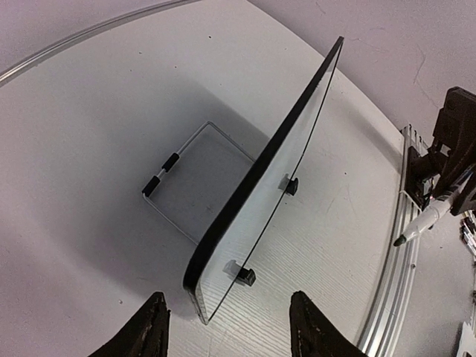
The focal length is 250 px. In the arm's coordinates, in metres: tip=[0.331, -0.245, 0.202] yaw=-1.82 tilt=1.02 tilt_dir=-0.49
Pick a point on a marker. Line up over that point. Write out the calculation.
Marker: pixel (439, 207)
Going straight down, the gripper lands at: (167, 303)
Gap right in the image ≈ 0.092 m
Gap up in the image ≈ 0.033 m
Image right, in the arm's axes = (cos(yaw), sin(yaw)) = (cos(-1.82), sin(-1.82)) = (-0.247, -0.969)
Image up, in the arm's axes = (-sin(yaw), cos(yaw)) = (0.969, -0.247)
Move = gap right × image right + gap up × image up = 0.092 × (-0.247, -0.969) + 0.033 × (0.969, -0.247) = (0.009, -0.097) m
New position = tip + move = (0.331, -0.245) + (0.009, -0.097) = (0.340, -0.342) m
Distance to move = √(0.009² + (-0.097)²) = 0.097 m
Lined up already (within 0.02 m)? 0.097 ≥ 0.02, so no
